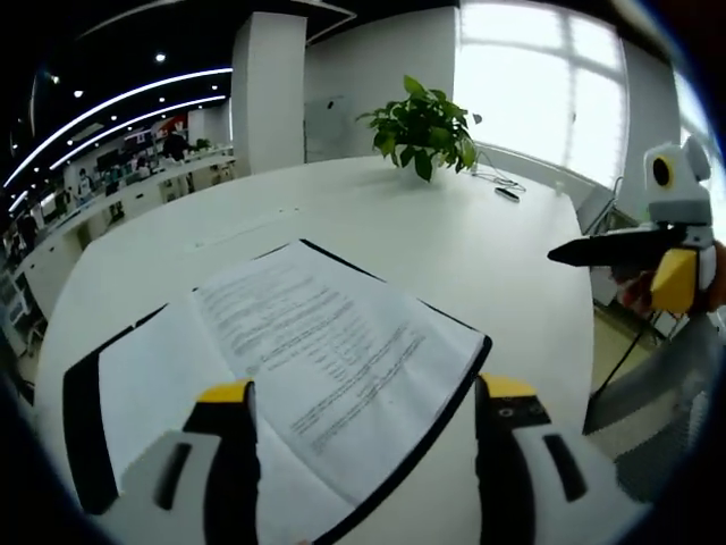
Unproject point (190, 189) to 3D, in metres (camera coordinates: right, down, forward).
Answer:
(-3.288, -1.560, 3.381)

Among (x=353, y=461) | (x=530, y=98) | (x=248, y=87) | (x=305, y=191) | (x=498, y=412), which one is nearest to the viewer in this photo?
(x=498, y=412)

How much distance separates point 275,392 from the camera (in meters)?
0.160

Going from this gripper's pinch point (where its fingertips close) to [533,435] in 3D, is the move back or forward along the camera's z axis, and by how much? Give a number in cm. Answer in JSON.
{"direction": "back", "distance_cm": 6.5}

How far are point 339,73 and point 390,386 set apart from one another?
12.089 feet

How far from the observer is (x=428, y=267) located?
329 mm

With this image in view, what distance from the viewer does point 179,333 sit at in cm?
19.6

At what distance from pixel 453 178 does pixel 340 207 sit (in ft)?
1.985

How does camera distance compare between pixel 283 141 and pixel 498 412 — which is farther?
pixel 283 141

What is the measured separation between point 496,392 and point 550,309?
10.40 inches

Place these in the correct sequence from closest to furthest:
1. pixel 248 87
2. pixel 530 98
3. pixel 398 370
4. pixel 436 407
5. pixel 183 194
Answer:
1. pixel 436 407
2. pixel 398 370
3. pixel 530 98
4. pixel 248 87
5. pixel 183 194

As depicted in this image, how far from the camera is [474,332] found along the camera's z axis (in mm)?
214

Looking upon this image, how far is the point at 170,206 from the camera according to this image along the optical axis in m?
0.621

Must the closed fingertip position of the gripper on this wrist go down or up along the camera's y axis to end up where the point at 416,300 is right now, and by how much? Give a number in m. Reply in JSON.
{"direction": "up", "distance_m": 0.028}

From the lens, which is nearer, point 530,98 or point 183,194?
point 530,98

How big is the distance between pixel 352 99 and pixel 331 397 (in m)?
3.370

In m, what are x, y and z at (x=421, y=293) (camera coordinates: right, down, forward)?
(0.067, 0.025, 0.280)

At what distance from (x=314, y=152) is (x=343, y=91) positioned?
1.052m

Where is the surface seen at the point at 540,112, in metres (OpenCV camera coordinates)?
(1.536, -1.400, 1.307)

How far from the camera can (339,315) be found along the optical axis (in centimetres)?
23.5

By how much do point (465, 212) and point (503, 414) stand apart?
54.1 centimetres

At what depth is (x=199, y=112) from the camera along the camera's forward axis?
4.101 metres

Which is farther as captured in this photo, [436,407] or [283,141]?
[283,141]

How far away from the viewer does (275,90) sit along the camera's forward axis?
1990 millimetres

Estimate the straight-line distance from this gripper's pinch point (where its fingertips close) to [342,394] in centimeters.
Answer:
6.2

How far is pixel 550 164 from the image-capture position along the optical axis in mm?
1467

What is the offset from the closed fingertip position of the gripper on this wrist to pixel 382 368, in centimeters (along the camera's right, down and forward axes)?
(1.0, 1.9, 6.7)
